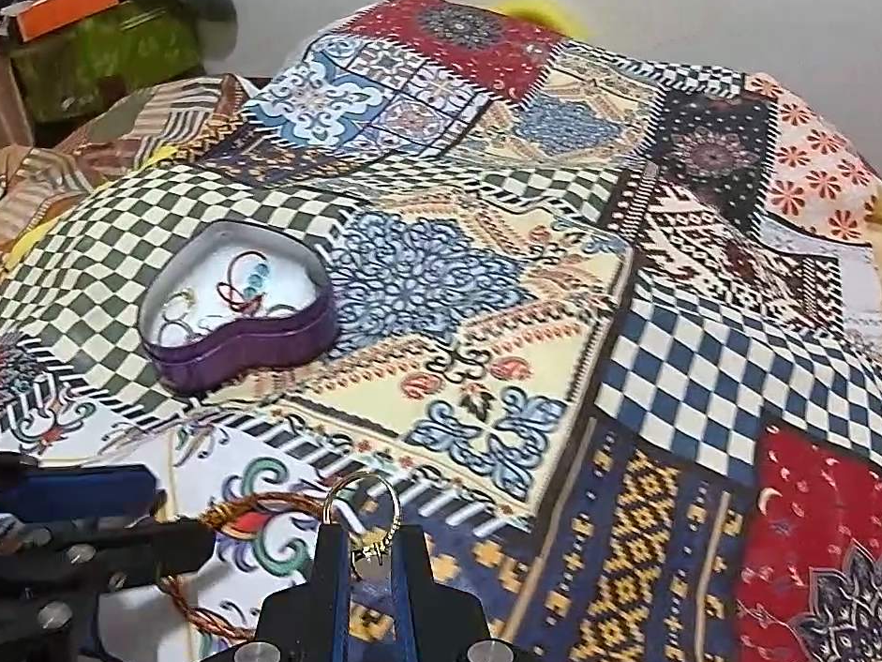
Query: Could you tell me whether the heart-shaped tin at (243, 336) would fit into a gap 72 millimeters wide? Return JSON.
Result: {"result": false}
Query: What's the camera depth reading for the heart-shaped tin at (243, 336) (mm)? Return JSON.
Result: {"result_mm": 273}
